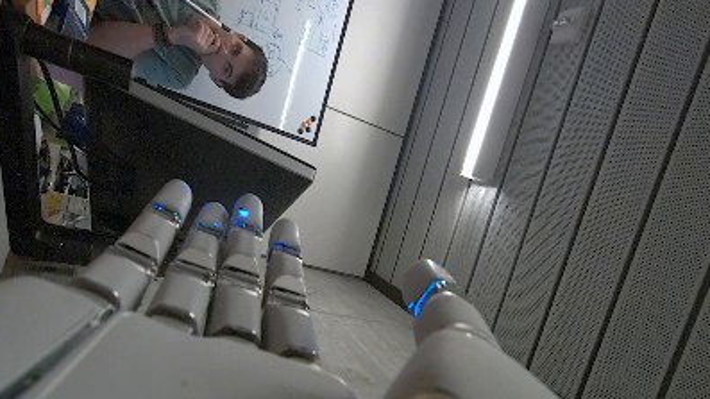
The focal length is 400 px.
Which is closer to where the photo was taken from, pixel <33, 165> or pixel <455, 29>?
pixel <33, 165>

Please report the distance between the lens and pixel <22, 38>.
0.41 m

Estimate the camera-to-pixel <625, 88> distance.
1.52 m

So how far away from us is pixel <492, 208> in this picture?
1.87 m

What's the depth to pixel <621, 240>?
1.39 m

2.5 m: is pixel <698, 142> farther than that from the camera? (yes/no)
no

